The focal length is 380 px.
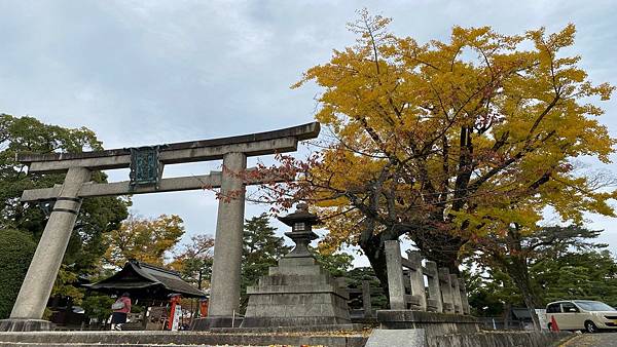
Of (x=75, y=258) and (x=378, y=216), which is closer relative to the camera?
(x=378, y=216)

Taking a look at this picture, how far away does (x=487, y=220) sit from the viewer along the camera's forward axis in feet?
28.7

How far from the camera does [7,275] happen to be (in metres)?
12.2

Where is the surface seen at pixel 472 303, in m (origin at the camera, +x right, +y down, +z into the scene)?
(12.34, 9.79, 28.34)

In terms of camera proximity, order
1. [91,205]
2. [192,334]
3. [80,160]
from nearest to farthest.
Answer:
[192,334]
[80,160]
[91,205]

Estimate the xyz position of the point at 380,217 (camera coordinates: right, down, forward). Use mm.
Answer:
(1391, 839, 7230)

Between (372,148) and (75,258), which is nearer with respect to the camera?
(372,148)

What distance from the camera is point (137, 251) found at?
26.6 metres

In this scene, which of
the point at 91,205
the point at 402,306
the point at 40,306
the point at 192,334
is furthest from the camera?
the point at 91,205

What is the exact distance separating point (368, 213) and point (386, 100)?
10.4ft

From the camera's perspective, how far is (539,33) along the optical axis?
27.2 feet

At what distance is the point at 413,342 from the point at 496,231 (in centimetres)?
739

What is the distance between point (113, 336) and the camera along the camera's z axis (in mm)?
6332

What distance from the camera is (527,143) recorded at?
8.73 meters

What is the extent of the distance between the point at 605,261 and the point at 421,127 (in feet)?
89.7

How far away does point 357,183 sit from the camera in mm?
7848

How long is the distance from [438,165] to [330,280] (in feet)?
13.7

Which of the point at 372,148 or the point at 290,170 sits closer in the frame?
the point at 290,170

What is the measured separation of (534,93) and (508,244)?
5.34 metres

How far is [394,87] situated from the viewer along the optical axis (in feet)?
30.1

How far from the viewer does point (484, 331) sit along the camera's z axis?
903cm

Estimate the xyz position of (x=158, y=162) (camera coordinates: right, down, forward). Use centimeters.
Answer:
(-495, -36, 1245)

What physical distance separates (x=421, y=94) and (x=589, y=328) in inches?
487
